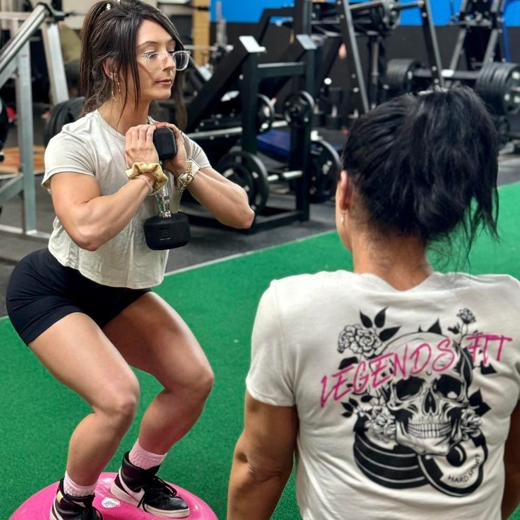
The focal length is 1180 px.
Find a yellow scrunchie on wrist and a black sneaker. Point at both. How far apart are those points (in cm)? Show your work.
Yellow scrunchie on wrist: pixel (148, 169), depth ≈ 282.0 cm
Black sneaker: pixel (147, 491), depth ≈ 321.1 cm
Difference in the image plane ≈ 84.8 cm
Depth difference = 321.1 − 282.0 = 39.1 cm
Distance = √(difference in the image plane² + depth difference²) = √(84.8² + 39.1²) = 93.4 cm
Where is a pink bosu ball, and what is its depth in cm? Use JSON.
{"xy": [107, 504], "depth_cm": 319.2}
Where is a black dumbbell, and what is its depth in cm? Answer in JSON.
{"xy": [165, 219], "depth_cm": 289.5}
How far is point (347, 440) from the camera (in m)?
2.198
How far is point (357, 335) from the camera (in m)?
2.166
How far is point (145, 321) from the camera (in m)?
3.078
